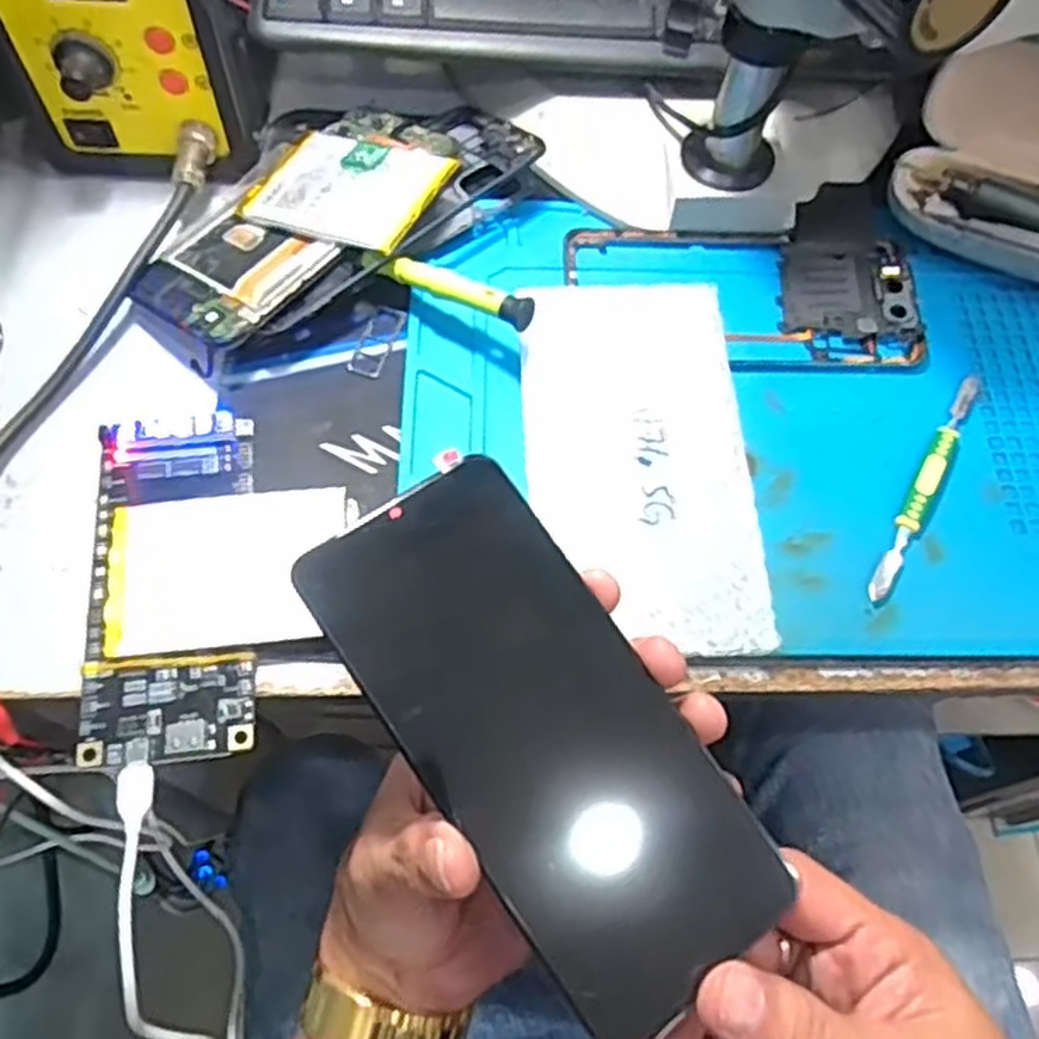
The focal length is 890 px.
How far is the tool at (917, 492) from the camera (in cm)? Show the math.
Opposite edges: (979, 378), (871, 605)
Physical size parallel to the image plane ≈ 10.7 cm
Size in pixels = sqrt((979 - 871)^2 + (605 - 378)^2) = 251 px
Depth = focal length * physical size / size in pixels = 890 * 10.7 / 251 = 37.9 cm
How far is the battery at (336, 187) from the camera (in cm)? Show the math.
Opposite edges: (240, 214), (458, 160)
Physical size parallel to the image plane ≈ 10.6 cm
Size in pixels = sqrt((458 - 240)^2 + (214 - 160)^2) = 225 px
Depth = focal length * physical size / size in pixels = 890 * 10.6 / 225 = 41.9 cm
